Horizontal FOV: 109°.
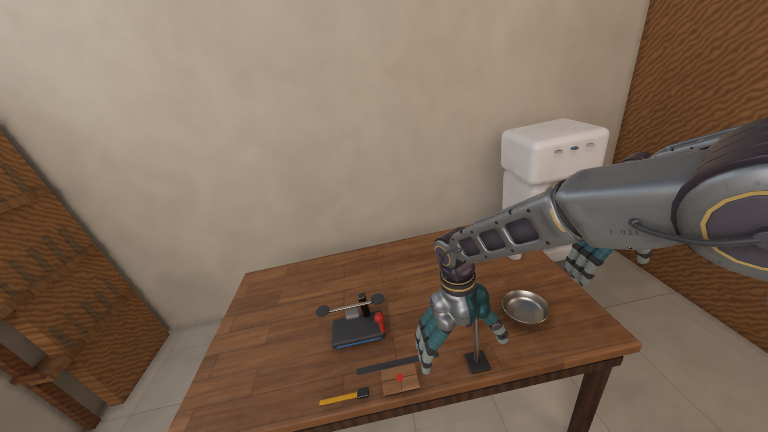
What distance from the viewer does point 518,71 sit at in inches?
77.27

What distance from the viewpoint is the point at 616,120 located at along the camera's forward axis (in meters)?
2.22

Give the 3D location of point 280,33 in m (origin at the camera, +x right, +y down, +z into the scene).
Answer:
(-0.634, -1.119, 1.696)

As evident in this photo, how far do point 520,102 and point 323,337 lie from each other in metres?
2.07

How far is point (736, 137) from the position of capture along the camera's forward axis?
23.2cm

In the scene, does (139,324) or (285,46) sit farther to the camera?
(139,324)

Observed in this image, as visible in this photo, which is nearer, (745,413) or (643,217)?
(643,217)

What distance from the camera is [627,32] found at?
192.9cm

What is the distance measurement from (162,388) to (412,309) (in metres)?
2.20

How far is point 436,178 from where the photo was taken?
89.48 inches

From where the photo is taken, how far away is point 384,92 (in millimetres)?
1922

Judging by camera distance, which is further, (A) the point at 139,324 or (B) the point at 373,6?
(A) the point at 139,324

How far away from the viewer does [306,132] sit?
1.98 meters

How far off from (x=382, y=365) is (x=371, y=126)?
1.55m

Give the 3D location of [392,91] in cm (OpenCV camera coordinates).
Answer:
(5.9, -86.6, 192.5)

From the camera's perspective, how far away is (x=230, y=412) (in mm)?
1059

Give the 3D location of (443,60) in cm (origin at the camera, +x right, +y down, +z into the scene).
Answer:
(40.3, -105.2, 187.3)

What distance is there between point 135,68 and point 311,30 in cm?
109.9

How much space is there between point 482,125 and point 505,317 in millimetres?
1467

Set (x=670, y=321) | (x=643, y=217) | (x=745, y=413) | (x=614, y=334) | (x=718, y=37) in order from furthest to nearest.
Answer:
(x=670, y=321) > (x=718, y=37) > (x=745, y=413) > (x=614, y=334) > (x=643, y=217)

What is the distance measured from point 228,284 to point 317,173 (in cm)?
136.5

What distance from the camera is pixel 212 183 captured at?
6.803 ft

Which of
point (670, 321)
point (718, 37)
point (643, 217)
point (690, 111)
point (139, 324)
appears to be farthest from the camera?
point (139, 324)
